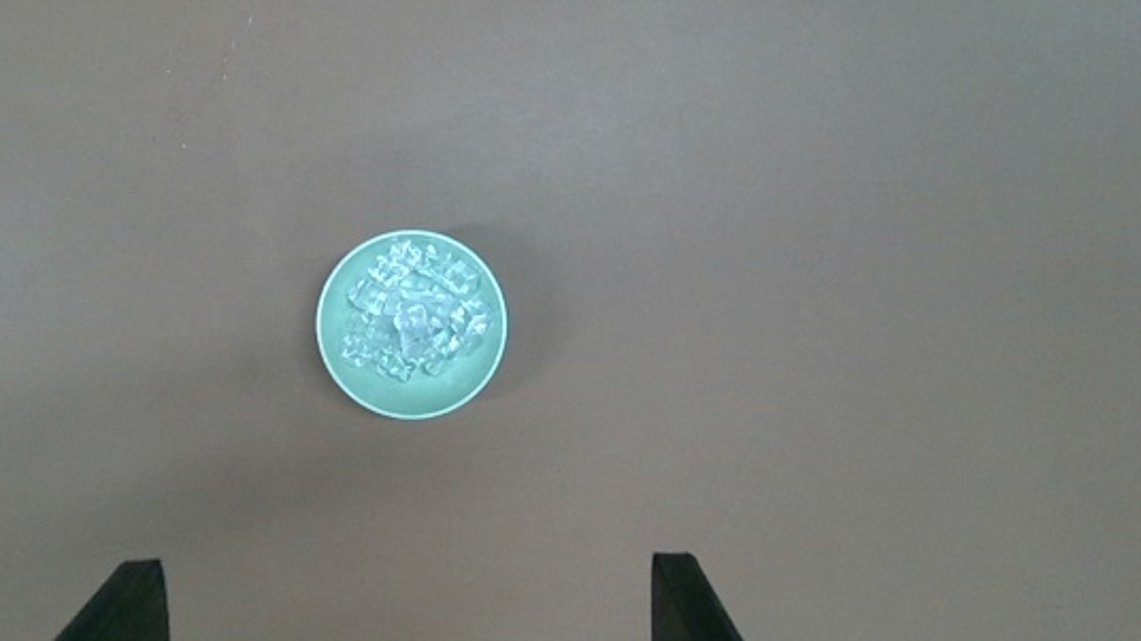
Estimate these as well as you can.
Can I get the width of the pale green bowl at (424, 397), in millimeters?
134

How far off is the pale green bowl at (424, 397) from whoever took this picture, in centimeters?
60.3

